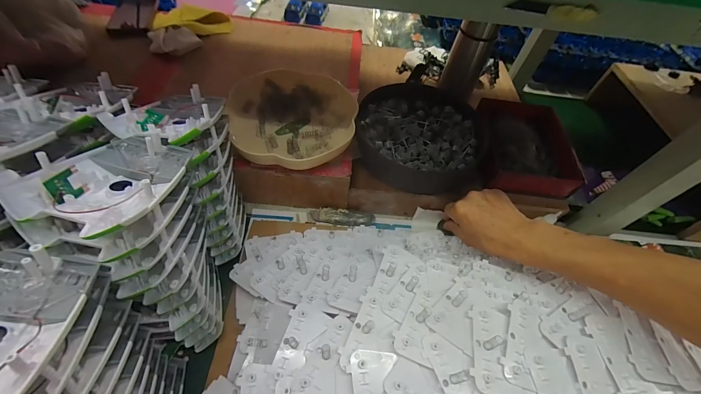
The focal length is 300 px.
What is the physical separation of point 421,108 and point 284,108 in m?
0.255

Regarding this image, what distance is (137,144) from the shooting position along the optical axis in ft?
0.912

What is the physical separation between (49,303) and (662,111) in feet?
3.133

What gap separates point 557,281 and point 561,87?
2.145 feet

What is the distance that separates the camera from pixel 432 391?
0.279 meters

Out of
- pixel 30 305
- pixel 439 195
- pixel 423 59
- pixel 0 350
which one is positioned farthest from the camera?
pixel 423 59

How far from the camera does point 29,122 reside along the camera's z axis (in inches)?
10.20

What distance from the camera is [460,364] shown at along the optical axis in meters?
0.288

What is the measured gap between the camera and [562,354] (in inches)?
11.44

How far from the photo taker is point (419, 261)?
1.215 feet

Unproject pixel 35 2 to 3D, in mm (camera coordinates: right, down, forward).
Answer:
(-534, -329, 503)

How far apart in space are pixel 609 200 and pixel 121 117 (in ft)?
2.120

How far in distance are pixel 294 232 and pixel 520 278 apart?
316 mm

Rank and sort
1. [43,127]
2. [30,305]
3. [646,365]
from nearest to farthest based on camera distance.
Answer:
[30,305] < [43,127] < [646,365]

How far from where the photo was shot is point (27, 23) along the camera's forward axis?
493mm

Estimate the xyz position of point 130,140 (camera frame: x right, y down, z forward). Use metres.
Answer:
(-0.207, -0.053, 0.280)

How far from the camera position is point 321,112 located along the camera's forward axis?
0.490 m

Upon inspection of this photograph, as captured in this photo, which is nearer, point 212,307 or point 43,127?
point 43,127

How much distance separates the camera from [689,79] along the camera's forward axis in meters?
0.645

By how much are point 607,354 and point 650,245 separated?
13.94 inches

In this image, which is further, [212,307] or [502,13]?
[212,307]

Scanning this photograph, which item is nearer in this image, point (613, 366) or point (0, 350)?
point (0, 350)

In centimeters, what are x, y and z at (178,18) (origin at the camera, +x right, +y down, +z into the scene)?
(-37.0, -38.5, 63.8)
